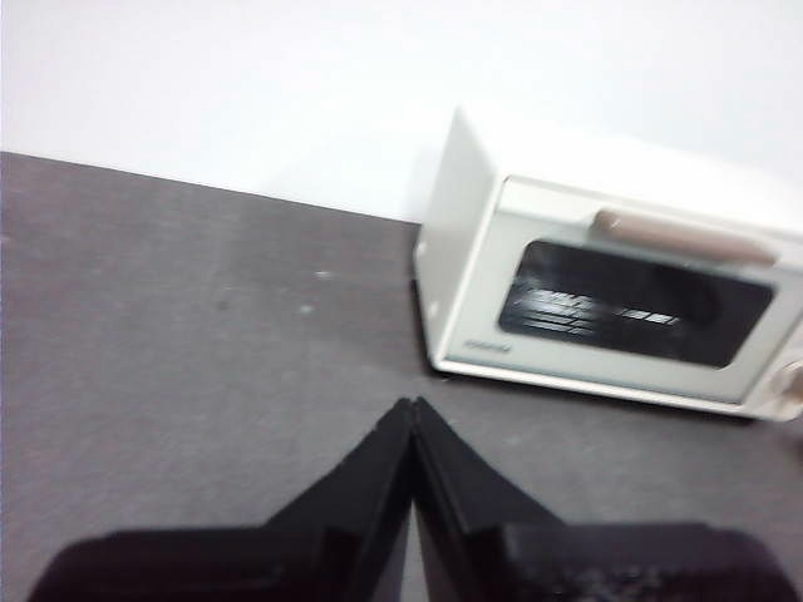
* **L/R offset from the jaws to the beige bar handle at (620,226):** 0.144 m right
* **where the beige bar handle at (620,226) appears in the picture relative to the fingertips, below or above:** above
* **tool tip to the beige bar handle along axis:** 0.283 m
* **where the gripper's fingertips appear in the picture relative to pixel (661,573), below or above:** above
